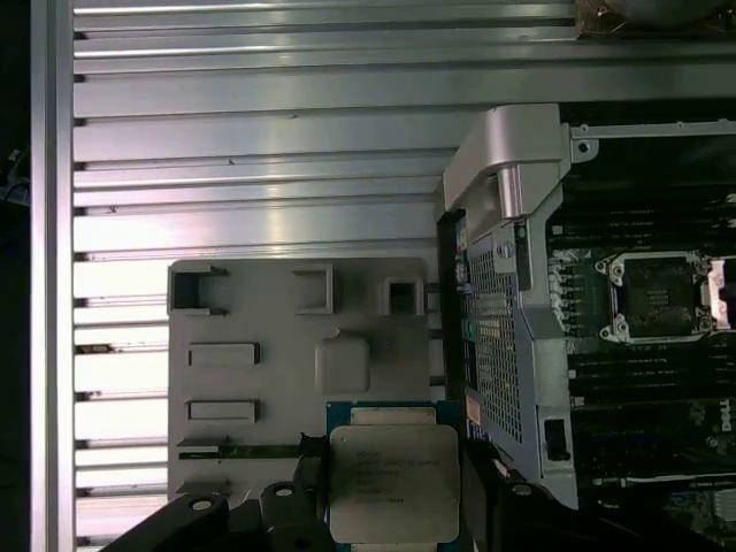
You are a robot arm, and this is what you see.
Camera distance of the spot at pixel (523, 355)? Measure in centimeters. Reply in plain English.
Around 23.5 cm.
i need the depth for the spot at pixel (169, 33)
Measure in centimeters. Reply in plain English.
40.4 cm or so.
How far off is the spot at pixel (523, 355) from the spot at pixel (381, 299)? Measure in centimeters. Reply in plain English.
Looks like 14.6 cm.
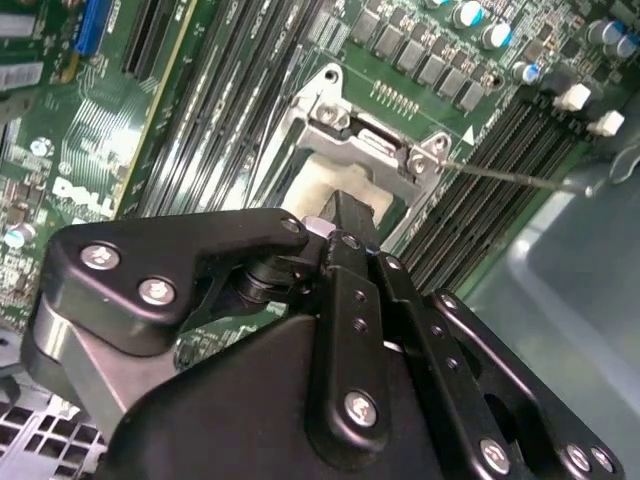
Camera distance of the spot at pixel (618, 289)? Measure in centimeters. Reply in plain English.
Around 14.7 cm.
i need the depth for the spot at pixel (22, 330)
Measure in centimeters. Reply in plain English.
20.7 cm or so.
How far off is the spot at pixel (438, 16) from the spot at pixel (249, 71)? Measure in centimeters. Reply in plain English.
Looks like 7.7 cm.
